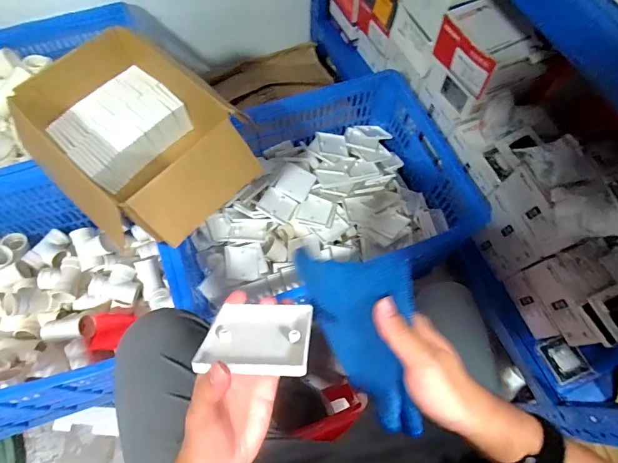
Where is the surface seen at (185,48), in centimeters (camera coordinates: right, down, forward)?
(-41.1, -60.8, 123.1)

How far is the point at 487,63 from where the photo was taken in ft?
2.34

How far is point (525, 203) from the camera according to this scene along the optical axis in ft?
2.50

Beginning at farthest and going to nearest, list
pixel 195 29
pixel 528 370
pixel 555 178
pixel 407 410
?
pixel 195 29 → pixel 528 370 → pixel 555 178 → pixel 407 410

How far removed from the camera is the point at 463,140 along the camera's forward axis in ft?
2.90

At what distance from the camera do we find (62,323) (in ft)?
2.91

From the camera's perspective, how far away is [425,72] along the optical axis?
0.93 meters

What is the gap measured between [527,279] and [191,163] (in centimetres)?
77.3

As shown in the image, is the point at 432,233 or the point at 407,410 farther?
the point at 432,233

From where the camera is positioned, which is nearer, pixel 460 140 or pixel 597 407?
pixel 597 407

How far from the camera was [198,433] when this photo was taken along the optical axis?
0.28 meters

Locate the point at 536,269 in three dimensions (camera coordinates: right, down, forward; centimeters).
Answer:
(50.0, 8.5, 81.4)

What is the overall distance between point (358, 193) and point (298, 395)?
0.52 metres

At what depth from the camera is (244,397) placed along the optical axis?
0.33 m

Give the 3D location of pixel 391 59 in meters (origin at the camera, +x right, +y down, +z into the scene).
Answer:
(0.232, -0.485, 1.045)

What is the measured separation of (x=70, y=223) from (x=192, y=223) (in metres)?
0.55

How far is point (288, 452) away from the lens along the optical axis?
424 millimetres

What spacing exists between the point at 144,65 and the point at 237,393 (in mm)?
764

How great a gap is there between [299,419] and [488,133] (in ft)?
2.32

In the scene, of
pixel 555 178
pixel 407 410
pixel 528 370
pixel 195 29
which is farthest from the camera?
pixel 195 29

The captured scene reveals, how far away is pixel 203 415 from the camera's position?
0.909 feet

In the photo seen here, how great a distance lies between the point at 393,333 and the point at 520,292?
746 millimetres

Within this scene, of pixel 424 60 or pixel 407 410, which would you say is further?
pixel 424 60
